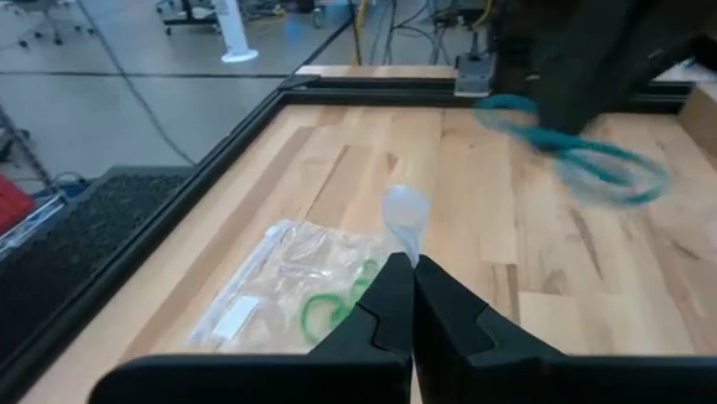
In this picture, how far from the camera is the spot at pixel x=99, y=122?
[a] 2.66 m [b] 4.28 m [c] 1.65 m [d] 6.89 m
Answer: a
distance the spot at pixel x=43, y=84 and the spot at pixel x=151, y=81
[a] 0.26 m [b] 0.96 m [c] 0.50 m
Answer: b
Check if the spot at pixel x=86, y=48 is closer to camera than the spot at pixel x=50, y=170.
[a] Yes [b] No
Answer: b
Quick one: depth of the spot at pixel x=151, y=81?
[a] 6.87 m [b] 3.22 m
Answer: b
